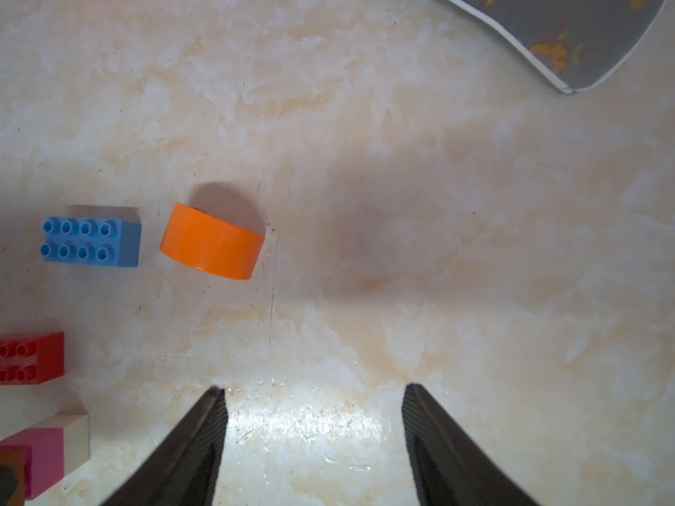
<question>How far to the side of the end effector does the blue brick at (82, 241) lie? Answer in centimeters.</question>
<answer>17.1 centimeters to the left</answer>
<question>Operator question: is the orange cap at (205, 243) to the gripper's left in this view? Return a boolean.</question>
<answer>true</answer>
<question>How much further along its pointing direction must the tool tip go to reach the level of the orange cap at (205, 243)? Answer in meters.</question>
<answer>0.096 meters</answer>
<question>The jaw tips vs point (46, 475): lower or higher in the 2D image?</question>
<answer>higher</answer>
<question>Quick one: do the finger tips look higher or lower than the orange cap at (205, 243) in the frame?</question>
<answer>lower</answer>
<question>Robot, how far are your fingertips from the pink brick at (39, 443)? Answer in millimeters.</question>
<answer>211 millimeters</answer>
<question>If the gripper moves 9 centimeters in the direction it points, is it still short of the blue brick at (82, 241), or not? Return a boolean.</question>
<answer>true</answer>
